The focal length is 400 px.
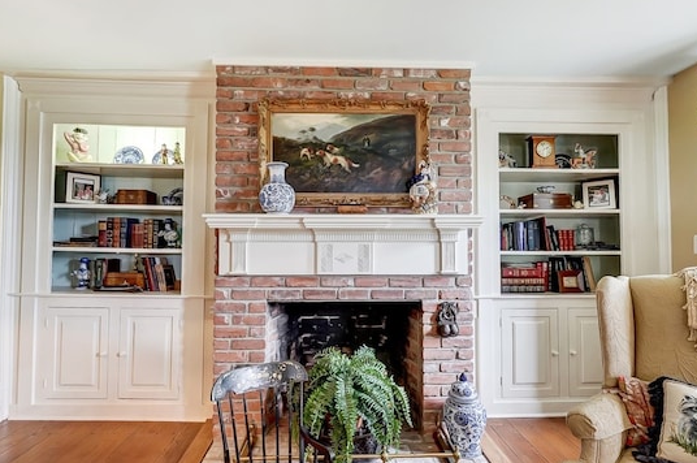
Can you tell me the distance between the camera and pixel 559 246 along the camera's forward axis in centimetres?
308

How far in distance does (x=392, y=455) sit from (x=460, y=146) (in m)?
1.91

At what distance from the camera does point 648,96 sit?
3040mm

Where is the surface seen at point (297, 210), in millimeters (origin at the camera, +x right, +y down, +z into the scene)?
(-336, -138, 2630)

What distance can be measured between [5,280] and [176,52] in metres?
1.96

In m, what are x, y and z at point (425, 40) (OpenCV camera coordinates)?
(0.46, -1.13, 2.44)

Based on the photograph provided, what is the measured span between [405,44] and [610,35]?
3.84 feet

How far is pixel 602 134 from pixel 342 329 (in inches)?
96.7

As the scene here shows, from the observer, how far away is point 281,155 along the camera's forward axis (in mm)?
2651

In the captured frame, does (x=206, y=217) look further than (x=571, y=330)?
No

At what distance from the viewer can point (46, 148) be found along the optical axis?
285cm

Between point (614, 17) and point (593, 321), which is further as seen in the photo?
point (593, 321)

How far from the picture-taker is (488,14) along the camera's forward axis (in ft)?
7.16

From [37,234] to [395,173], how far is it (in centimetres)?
254

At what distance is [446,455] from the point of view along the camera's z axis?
2.15 m

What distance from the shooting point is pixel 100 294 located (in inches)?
110

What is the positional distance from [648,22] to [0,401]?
4649mm

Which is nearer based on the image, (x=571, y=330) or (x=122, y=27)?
(x=122, y=27)

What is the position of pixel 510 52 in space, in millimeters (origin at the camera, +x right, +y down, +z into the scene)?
(1013, -1119, 2588)

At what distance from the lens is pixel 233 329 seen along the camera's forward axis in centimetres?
248

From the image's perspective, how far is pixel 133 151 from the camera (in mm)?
3006
